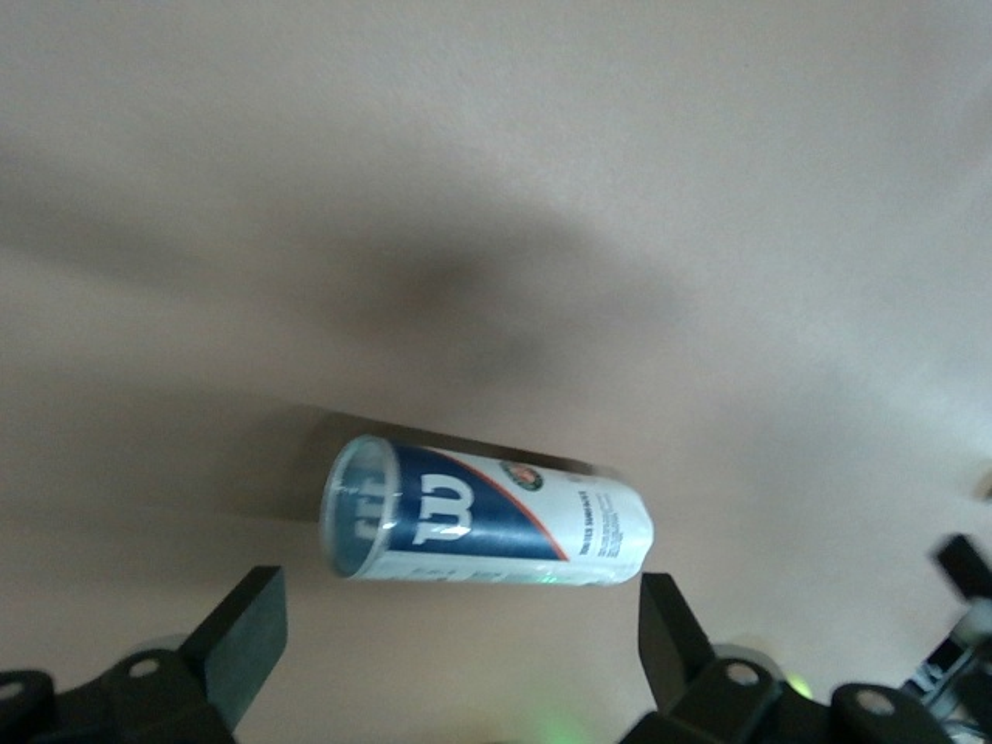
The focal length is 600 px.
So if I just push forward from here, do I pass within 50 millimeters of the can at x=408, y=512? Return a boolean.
true
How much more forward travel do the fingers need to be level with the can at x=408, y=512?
11 centimeters forward.
